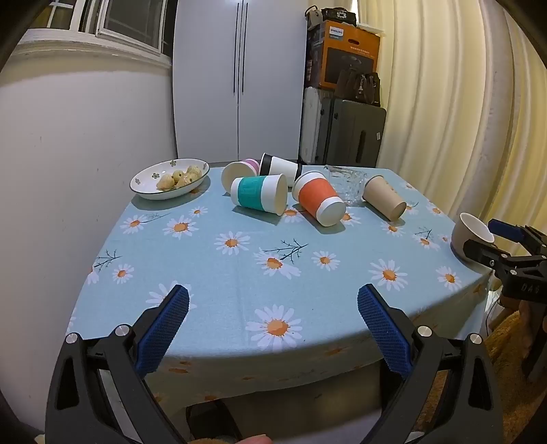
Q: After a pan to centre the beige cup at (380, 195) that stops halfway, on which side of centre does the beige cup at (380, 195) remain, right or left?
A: Right.
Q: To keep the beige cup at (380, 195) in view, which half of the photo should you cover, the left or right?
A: Left.
